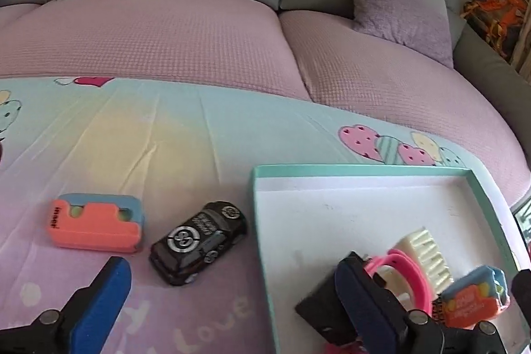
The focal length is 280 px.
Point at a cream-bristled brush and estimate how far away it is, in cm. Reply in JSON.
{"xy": [429, 251], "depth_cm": 15.4}
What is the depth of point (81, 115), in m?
0.253
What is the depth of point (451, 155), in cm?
31.2
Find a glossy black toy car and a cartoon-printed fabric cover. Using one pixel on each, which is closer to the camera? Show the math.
Glossy black toy car: pixel (199, 242), depth ≈ 16.8 cm
Cartoon-printed fabric cover: pixel (142, 145), depth ≈ 23.9 cm
Comparison: 16.8 < 23.9
Answer: glossy black toy car
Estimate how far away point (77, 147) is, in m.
0.227
